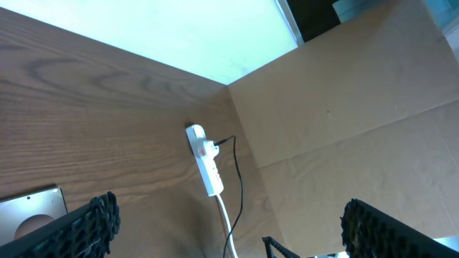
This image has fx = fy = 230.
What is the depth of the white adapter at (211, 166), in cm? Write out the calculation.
Actual size ≈ 20.5 cm
Edge pixels: (196, 124), (221, 192)
Size in pixels = √((221 − 196)² + (192 − 124)²) = 72 px
Depth = focal length × actual size ÷ size in pixels = 230 × 20.5 ÷ 72 = 65.5 cm
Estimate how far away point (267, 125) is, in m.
1.00
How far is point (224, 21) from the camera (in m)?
0.60
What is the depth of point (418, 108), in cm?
76.3
